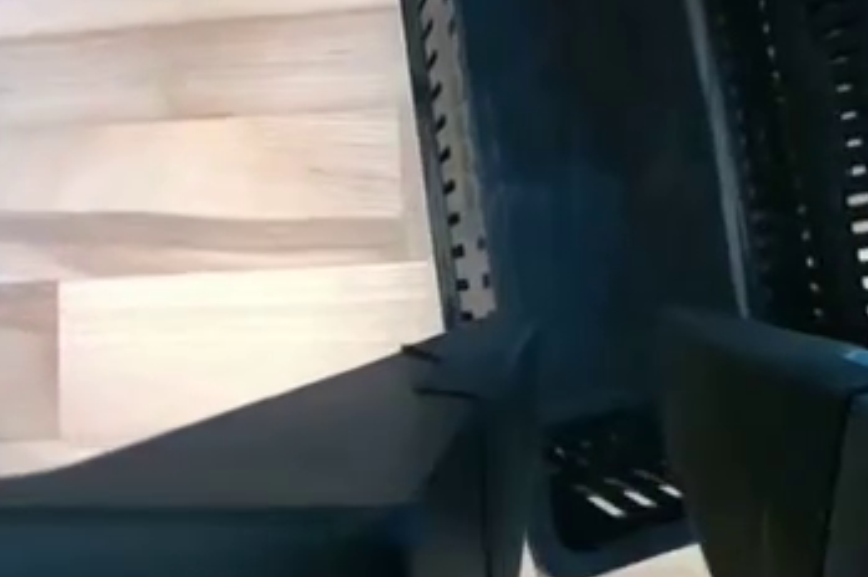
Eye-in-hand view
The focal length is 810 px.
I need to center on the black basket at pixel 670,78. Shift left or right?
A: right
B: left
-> A
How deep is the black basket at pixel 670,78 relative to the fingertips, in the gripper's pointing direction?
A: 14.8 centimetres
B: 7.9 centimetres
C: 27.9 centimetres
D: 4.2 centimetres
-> A
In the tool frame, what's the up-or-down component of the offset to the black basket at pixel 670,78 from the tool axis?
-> up: 0.9 centimetres
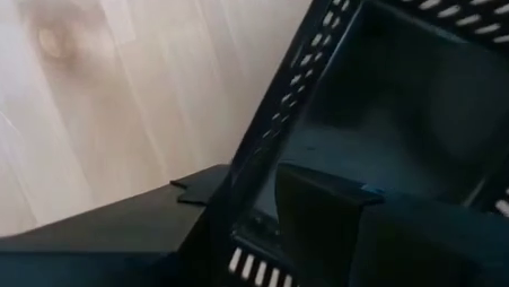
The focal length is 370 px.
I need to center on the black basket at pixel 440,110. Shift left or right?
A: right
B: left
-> A
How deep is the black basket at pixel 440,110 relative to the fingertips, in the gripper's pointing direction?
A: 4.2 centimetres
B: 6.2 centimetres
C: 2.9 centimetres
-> A
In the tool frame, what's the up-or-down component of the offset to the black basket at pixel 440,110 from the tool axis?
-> up: 1.1 centimetres
